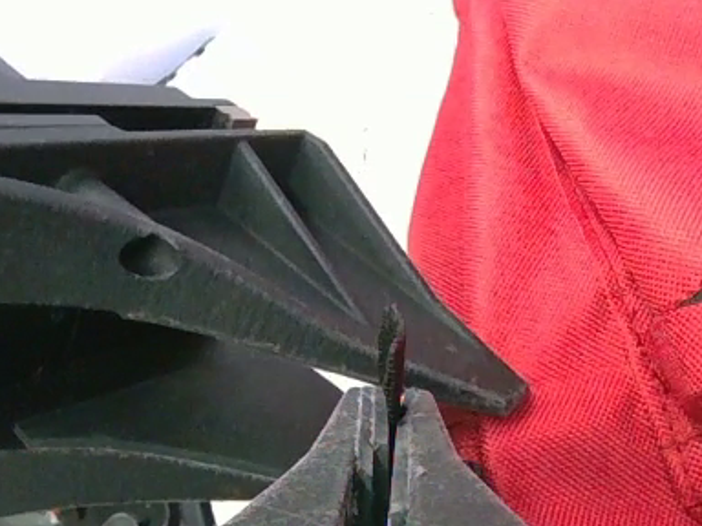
Find the distance between pixel (106, 461) and the camera. Measure in m. Answer in JSON.
Answer: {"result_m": 0.154}
depth check: pixel (542, 305) vs pixel (50, 417), which is farther
Answer in JSON.
Answer: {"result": "pixel (542, 305)"}
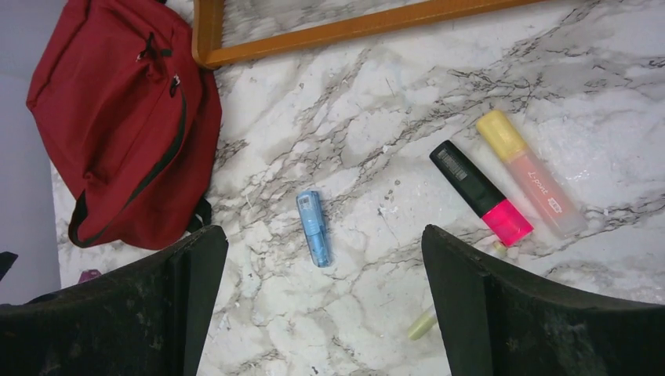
Find the distance between pixel (426, 168) and the camera. Measure in m. Answer in JSON.
Answer: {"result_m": 0.328}
depth check: pixel (593, 168) vs pixel (171, 323), which is farther
Answer in JSON.
Answer: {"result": "pixel (593, 168)"}
